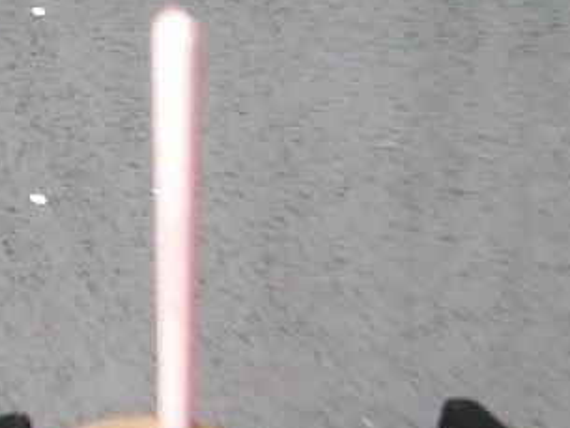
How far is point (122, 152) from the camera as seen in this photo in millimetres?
407

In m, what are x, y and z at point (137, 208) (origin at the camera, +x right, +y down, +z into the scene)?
(-0.063, -0.002, 0.390)

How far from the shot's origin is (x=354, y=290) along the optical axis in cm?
36.3

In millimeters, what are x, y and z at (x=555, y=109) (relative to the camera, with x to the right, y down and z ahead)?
(117, -45, 408)

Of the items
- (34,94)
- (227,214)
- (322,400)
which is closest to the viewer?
(322,400)

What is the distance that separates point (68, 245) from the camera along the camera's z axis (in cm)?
38.1

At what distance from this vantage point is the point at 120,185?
397mm

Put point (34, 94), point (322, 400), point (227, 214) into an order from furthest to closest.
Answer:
point (34, 94), point (227, 214), point (322, 400)

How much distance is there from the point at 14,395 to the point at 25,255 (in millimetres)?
63

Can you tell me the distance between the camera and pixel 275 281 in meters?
0.366

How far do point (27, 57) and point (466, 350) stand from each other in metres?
0.250

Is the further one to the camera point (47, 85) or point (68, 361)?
point (47, 85)

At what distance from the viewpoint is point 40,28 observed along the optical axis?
453mm

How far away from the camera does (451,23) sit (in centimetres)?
44.0

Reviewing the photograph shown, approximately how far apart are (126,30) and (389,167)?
0.151 meters

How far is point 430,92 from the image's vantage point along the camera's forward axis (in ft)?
1.369

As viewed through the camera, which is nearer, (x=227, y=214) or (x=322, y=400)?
(x=322, y=400)

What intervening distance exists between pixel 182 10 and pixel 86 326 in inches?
6.86

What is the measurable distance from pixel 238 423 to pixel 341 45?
0.191 m

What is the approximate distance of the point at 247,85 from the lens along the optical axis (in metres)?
0.425

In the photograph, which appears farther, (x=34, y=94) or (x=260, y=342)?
(x=34, y=94)

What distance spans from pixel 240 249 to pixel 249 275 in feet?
0.043

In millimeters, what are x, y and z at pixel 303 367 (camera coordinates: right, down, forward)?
(7, 57, 345)
